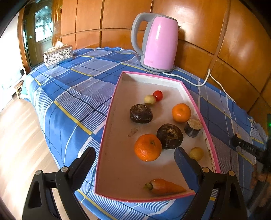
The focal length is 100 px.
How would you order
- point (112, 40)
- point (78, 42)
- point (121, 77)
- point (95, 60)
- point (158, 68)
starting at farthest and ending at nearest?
1. point (78, 42)
2. point (112, 40)
3. point (95, 60)
4. point (158, 68)
5. point (121, 77)

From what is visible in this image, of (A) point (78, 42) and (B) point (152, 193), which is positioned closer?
(B) point (152, 193)

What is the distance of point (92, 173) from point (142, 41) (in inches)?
26.26

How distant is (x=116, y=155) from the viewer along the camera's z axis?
0.153m

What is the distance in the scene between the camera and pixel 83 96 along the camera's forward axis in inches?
9.38

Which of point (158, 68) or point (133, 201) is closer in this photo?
point (133, 201)

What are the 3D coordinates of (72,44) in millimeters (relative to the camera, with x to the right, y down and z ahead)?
(-651, -780, 745)

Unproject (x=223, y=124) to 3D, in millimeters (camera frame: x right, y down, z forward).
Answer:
(289, 23, 246)

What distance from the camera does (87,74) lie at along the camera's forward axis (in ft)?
1.078

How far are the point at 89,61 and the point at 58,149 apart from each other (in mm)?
436

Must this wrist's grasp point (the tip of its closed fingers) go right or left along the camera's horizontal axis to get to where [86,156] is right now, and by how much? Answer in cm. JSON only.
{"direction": "left", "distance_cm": 4.5}

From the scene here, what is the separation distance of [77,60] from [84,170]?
0.572 m

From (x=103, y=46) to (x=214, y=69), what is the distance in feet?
2.547

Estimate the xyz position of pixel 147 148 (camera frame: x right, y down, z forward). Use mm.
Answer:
(16, 40, 131)

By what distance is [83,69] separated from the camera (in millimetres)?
364

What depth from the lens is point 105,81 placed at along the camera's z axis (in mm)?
298

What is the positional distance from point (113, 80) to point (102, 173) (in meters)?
0.264

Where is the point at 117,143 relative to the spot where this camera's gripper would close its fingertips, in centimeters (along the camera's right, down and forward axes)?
(-2.8, 0.8, 3.6)

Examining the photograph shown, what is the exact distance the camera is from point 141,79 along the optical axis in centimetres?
30.0

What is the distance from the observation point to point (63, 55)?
397 millimetres

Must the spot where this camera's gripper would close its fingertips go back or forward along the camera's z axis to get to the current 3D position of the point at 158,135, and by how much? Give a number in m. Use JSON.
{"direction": "forward", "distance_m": 0.038}

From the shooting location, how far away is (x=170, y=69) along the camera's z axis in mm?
387

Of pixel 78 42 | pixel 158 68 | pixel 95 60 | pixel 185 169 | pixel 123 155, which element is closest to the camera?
pixel 185 169

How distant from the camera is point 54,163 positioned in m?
0.552

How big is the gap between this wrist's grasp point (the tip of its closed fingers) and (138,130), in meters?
0.059

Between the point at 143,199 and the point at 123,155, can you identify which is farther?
the point at 123,155

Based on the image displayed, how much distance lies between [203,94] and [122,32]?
2.024 feet
